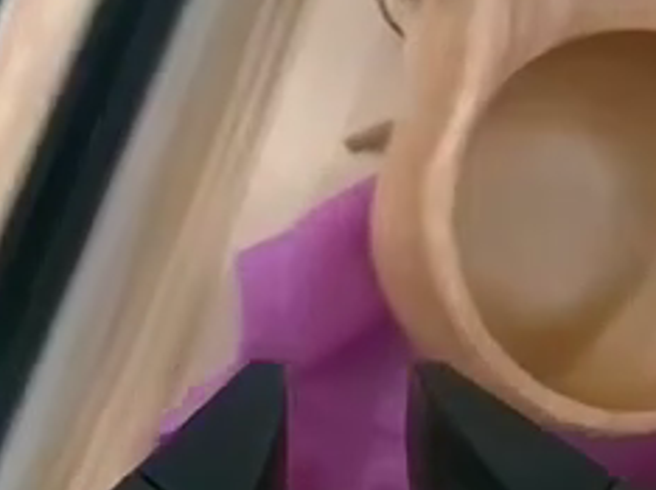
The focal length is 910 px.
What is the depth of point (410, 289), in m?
0.195
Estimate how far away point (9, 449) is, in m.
0.245
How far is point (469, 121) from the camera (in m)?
0.184
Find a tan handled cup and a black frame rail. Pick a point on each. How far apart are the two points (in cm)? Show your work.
Tan handled cup: at (592, 228), depth ≈ 23.8 cm
Black frame rail: at (77, 158), depth ≈ 23.0 cm
Difference across the image ≈ 13.5 cm
Depth difference = 23.8 − 23.0 = 0.8 cm
Distance = √(difference across the image² + depth difference²) = √(13.5² + 0.8²) = 13.5 cm
